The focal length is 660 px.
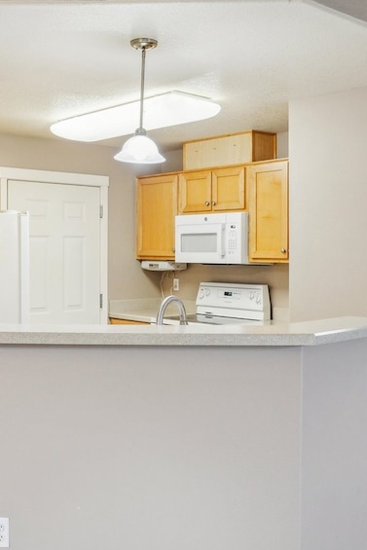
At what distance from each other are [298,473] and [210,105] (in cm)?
191

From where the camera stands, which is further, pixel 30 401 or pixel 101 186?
pixel 101 186

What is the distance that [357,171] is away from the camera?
3537mm

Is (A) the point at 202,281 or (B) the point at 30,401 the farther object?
(A) the point at 202,281

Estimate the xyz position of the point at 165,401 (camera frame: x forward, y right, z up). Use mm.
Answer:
(2311, -65, -439)

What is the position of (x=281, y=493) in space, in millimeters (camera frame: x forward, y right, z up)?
(2325, 340, -754)

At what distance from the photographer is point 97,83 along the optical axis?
3.34 m

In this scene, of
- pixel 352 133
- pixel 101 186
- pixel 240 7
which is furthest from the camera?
pixel 101 186

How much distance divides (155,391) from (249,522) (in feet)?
1.84

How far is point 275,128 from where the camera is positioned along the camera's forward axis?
4.69 meters

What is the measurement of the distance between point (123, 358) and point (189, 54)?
4.56 ft

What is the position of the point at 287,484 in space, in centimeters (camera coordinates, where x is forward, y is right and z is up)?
(232, 36, -72)

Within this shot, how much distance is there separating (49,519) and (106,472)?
0.27 metres

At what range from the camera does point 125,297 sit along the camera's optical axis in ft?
18.4

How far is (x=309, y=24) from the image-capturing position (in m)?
2.44

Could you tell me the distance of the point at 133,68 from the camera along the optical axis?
10.1 ft

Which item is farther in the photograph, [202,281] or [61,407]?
[202,281]

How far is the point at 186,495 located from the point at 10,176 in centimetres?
316

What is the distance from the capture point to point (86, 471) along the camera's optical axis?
7.66ft

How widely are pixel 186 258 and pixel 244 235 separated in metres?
0.60

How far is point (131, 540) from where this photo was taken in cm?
234

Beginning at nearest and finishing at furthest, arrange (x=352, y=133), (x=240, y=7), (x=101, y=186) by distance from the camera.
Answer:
(x=240, y=7) < (x=352, y=133) < (x=101, y=186)

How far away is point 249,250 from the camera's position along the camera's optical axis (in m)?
4.61
